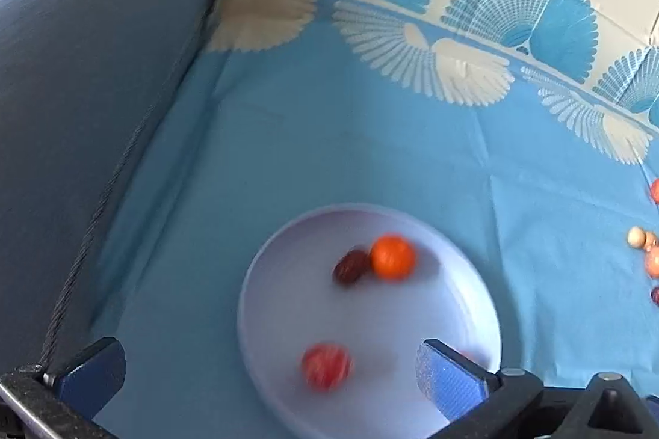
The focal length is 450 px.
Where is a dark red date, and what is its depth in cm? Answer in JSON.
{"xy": [350, 267], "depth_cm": 32.7}
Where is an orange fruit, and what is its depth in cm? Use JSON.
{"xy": [392, 257], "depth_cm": 32.8}
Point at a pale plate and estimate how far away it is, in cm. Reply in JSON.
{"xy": [461, 290], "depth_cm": 33.1}
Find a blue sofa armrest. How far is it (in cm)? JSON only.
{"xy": [16, 134], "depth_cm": 21.2}
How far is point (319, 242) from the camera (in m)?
0.34
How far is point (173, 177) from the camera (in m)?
0.36
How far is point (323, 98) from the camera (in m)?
0.46
